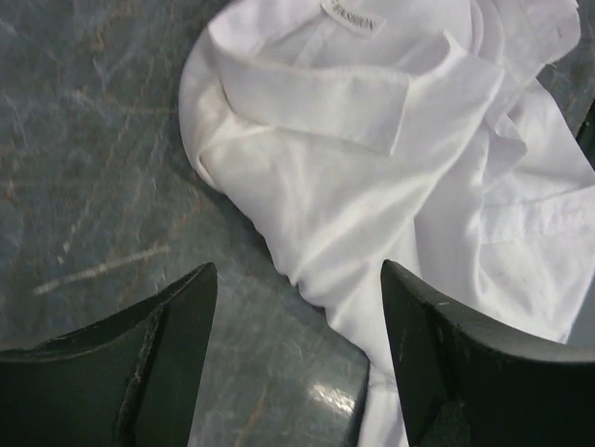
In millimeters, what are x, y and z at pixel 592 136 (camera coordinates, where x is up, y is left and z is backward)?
(96, -327, -411)

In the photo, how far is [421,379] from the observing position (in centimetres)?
10.0

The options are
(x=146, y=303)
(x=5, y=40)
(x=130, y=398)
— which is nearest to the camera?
(x=130, y=398)

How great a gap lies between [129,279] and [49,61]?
0.117 m

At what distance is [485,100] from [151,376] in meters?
0.232

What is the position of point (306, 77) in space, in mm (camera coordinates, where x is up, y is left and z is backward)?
(72, -4, -188)

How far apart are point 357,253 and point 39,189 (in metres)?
0.169

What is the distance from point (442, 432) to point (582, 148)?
1.452 ft

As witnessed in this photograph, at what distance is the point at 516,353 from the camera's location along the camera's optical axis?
0.210 ft

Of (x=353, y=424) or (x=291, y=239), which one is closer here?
(x=291, y=239)

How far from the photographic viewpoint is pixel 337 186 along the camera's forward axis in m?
0.218

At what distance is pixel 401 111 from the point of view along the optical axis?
0.205m

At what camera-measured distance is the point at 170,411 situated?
9.7 centimetres

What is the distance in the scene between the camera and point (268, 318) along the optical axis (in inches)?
9.86

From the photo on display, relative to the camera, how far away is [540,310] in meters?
0.257

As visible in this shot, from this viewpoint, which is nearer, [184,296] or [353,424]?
[184,296]

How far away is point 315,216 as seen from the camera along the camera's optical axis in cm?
21.1

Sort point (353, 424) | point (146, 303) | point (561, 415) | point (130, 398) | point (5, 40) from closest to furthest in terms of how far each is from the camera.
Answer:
point (561, 415) → point (130, 398) → point (146, 303) → point (5, 40) → point (353, 424)

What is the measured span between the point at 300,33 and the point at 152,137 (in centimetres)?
11.0

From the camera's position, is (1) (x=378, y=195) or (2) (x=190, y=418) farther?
(1) (x=378, y=195)

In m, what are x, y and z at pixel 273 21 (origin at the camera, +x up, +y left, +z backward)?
(0.113, 0.014, -0.212)

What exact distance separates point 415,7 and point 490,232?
157mm

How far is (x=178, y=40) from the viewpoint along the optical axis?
0.695 ft
